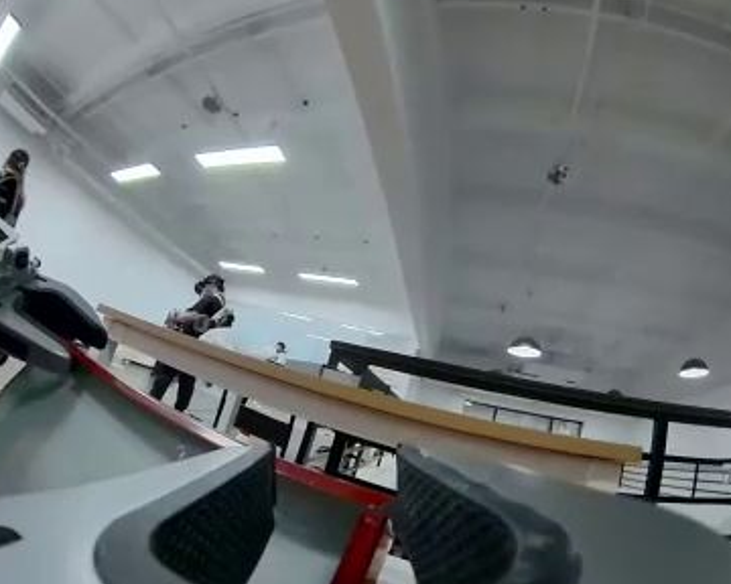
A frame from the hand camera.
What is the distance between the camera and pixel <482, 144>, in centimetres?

About 317.5cm from the camera.

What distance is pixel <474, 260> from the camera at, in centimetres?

Roughly 522.0cm.

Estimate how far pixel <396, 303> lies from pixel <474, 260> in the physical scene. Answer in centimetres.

Roughly 209.1cm.

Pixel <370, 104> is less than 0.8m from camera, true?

no

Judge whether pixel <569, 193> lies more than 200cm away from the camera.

yes

